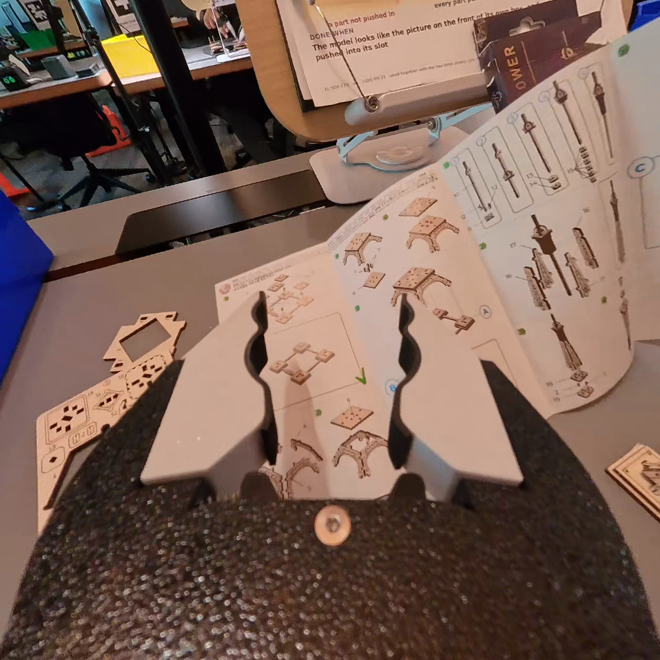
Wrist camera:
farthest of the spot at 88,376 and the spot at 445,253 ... the spot at 88,376
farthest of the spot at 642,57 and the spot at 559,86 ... the spot at 559,86
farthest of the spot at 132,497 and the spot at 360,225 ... the spot at 360,225
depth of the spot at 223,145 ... 2.48 metres
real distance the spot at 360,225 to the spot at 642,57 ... 0.15 metres
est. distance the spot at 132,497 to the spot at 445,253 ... 0.18 metres
